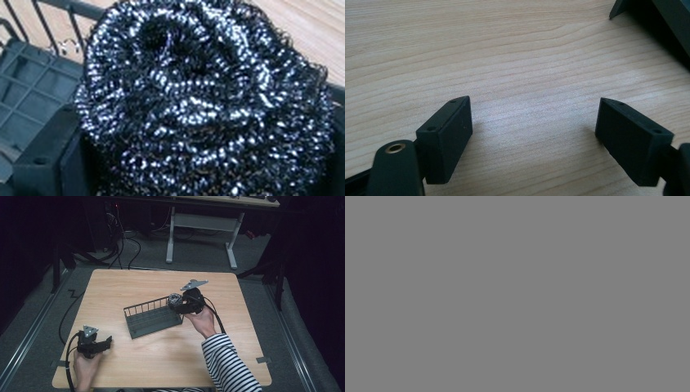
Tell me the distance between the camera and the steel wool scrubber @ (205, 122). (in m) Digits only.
0.071
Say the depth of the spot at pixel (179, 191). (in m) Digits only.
0.072
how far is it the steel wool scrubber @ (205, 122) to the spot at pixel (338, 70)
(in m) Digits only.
0.261
